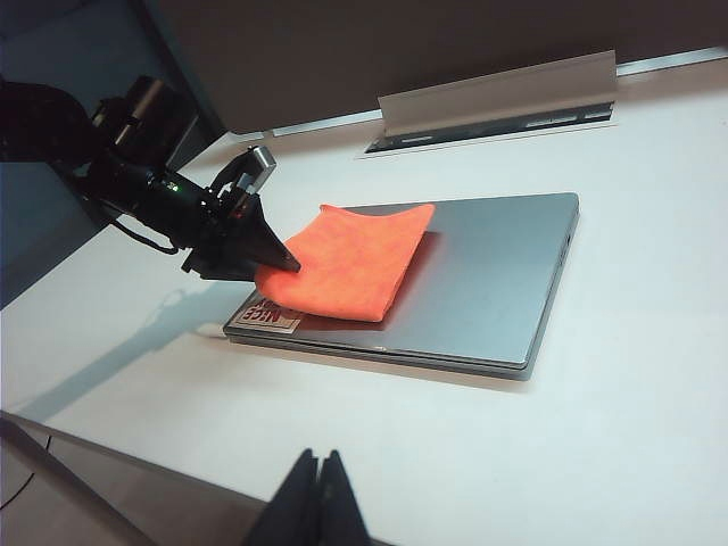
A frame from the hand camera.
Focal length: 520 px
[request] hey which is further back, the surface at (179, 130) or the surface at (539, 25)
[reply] The surface at (539, 25)
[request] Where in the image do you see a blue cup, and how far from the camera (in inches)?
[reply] Not in view
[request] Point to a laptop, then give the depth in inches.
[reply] (489, 274), 18.4 in
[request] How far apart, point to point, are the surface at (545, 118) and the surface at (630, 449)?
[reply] 20.8 in
